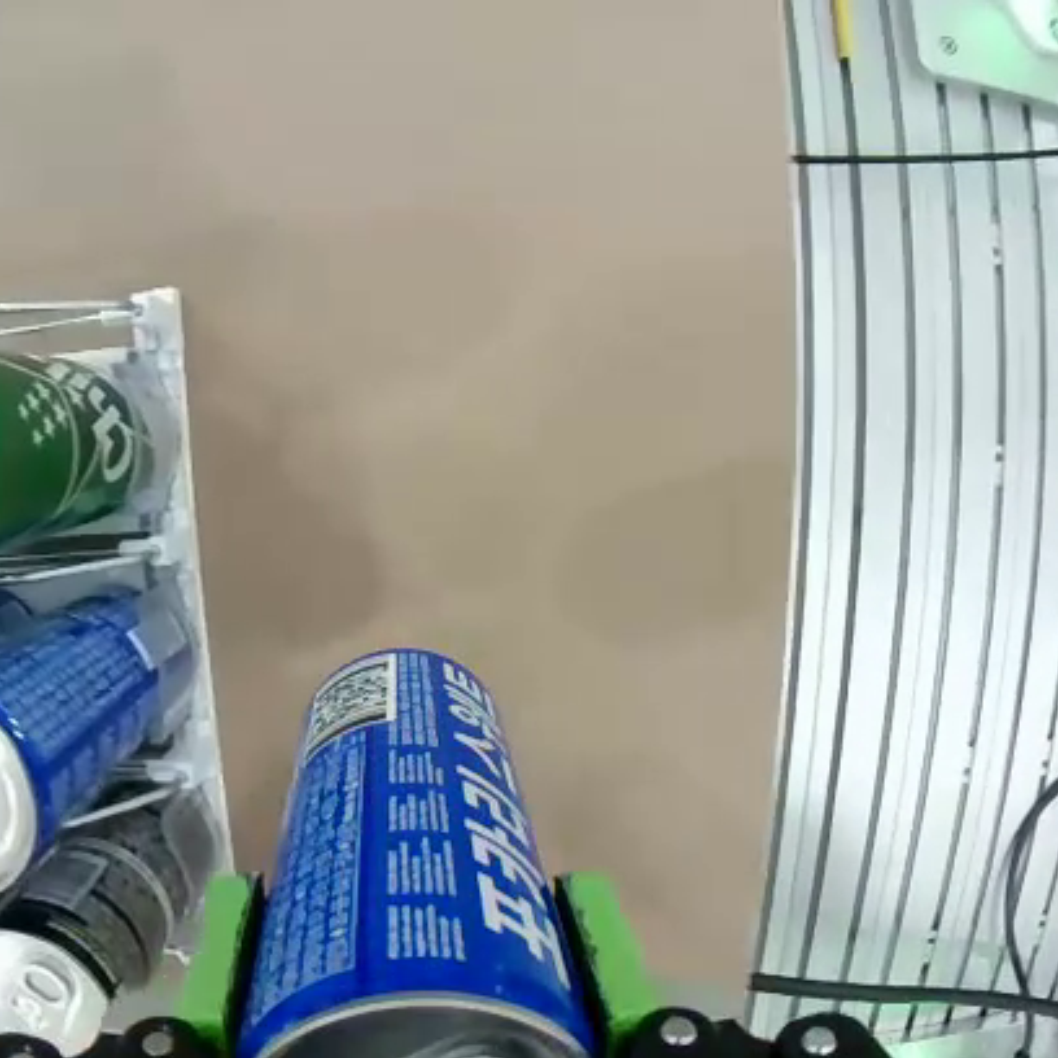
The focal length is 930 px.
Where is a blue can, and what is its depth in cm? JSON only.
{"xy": [416, 1048], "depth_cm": 10.2}
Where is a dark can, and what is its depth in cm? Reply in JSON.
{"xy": [86, 927], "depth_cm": 23.5}
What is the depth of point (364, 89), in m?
0.287
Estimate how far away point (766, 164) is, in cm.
28.7
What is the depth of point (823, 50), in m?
0.390
